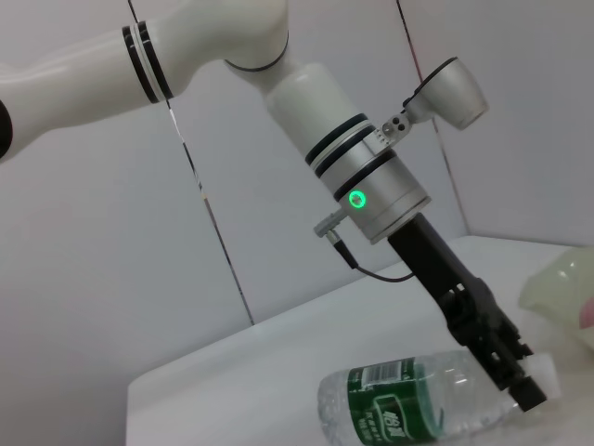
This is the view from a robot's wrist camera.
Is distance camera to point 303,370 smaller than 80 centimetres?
Yes
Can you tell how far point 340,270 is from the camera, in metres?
Point 340,270 sits about 0.939 metres away.
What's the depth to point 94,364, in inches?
33.3 inches.
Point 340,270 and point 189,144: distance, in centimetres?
The distance is about 31.9 centimetres.
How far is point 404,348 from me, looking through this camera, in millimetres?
About 618 millimetres.
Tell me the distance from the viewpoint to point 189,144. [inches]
34.0 inches.
